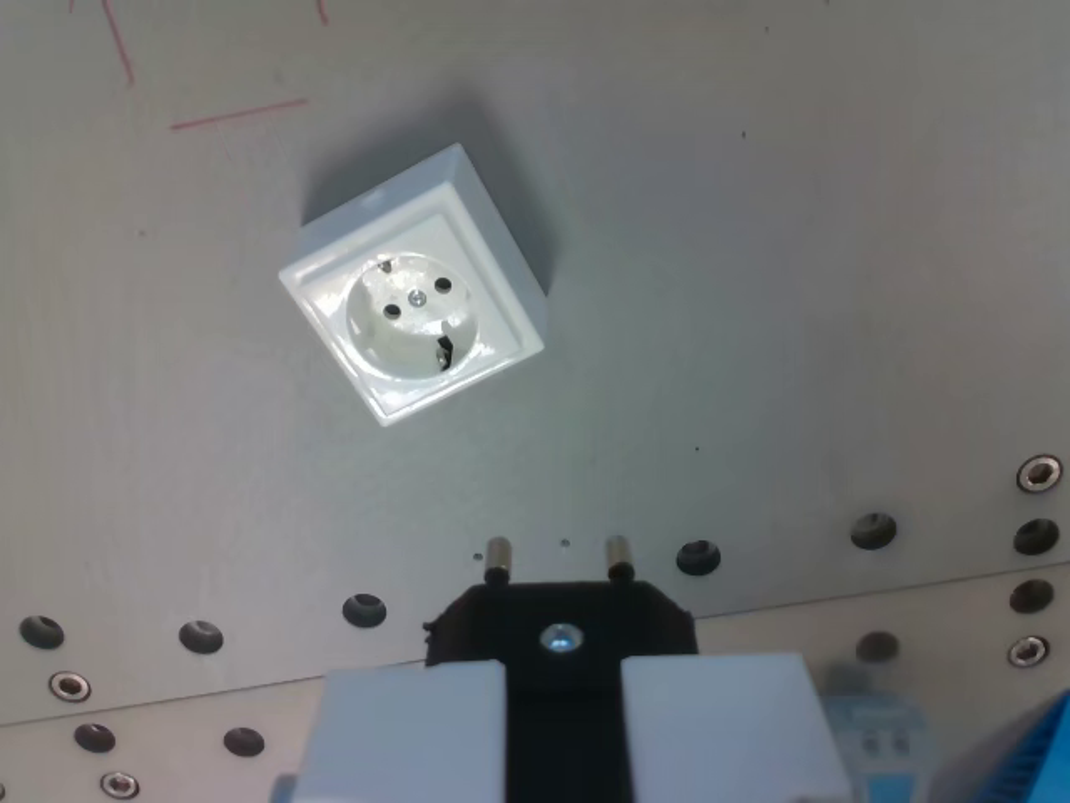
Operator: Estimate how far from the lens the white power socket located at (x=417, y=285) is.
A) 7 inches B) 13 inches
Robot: B
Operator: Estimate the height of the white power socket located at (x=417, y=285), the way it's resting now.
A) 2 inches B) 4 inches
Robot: A
